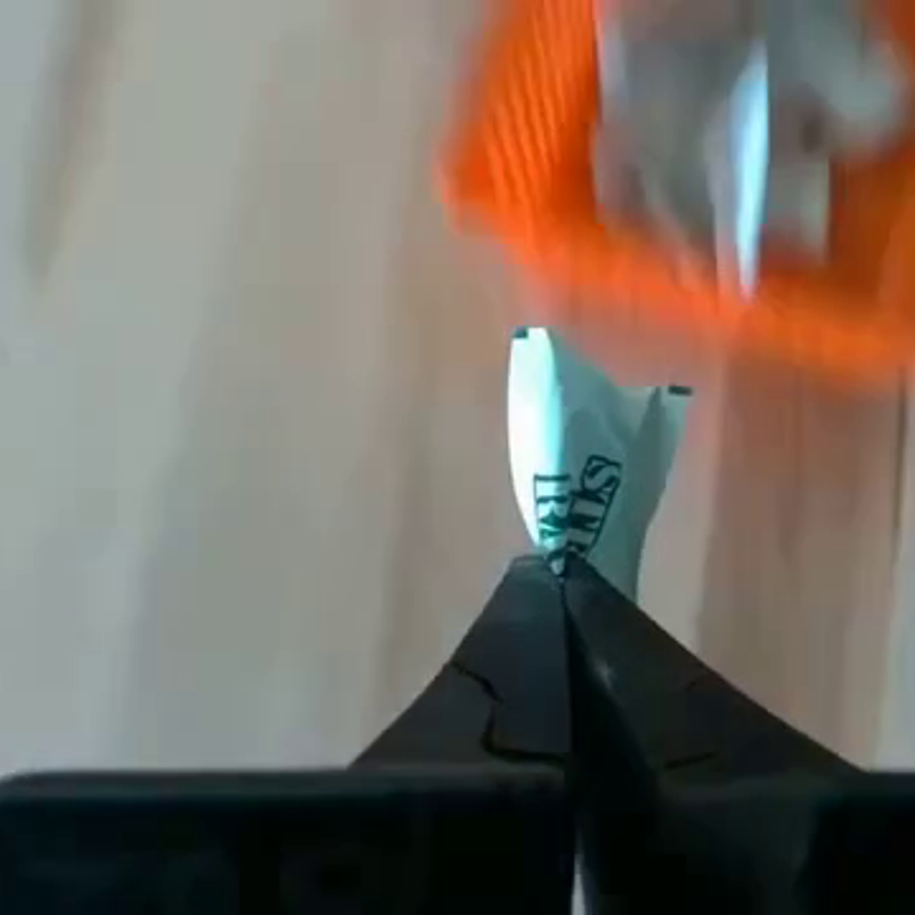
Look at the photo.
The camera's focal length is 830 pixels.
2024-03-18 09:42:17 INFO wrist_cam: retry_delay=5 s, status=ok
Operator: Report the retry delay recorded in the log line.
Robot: 5 s
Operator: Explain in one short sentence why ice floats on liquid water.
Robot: Ice floats because it is less dense than liquid water.
Operator: What's the distance from my viewpoint to the orange bin at x=789, y=179 in cm? Digits only.
Robot: 20
Operator: What's the tool-frame vertical offset between the gripper's line and the orange bin at x=789, y=179 in cm? Digits only. Positive means down.
Robot: -5
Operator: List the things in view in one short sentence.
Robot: A dark gripper, a small white packet with dark lettering, and a blurry orange container with pale items in it are in view.
Operator: hmm, the orange bin at x=789, y=179... left of my hand or right?
Robot: right
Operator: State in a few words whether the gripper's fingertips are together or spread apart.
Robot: Together, pinching a packet
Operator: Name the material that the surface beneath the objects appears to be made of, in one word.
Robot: Wood
